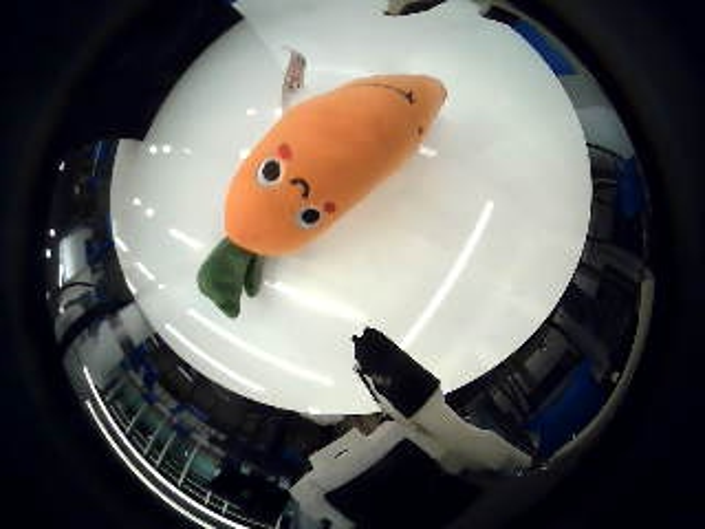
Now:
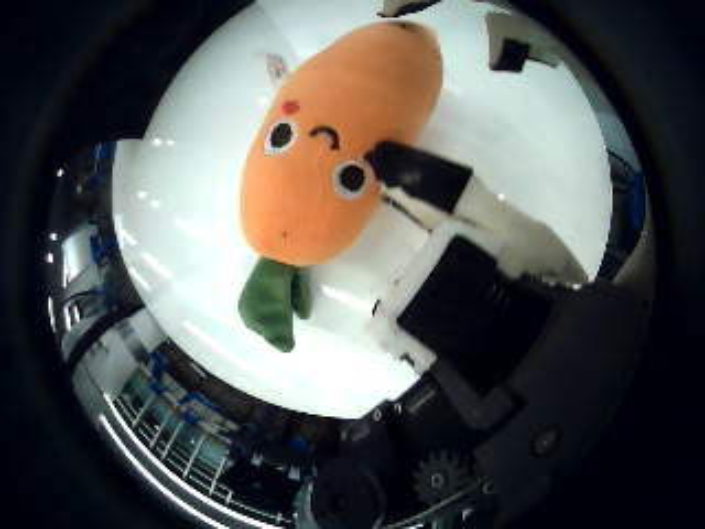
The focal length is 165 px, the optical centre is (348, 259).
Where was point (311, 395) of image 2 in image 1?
[278, 384]
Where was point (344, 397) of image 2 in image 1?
[309, 386]
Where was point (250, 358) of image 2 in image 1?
[220, 341]
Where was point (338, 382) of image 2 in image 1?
[299, 366]
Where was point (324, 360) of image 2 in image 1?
[283, 339]
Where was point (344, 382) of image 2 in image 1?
[305, 366]
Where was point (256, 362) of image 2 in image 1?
[226, 346]
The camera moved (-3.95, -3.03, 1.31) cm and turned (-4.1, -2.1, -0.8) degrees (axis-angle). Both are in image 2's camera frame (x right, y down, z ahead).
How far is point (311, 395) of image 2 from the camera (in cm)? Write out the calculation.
In image 1: (278, 384)
Lens distortion: too large to triangulate
Estimated depth ≈ 17.9 cm
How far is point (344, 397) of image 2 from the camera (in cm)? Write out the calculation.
In image 1: (309, 386)
Lens distortion: too large to triangulate
Estimated depth ≈ 17.2 cm
